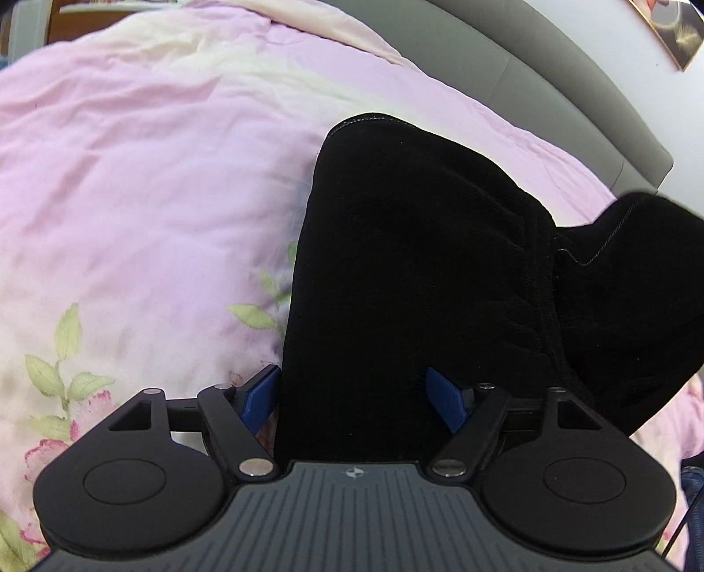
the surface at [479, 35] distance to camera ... 31 inches
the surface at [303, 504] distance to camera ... 2 inches
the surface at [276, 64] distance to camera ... 15 inches
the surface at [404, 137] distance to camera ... 8 inches
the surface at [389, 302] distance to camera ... 6 inches
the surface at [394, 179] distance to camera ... 7 inches
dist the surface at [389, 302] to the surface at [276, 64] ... 16 inches
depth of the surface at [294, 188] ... 10 inches
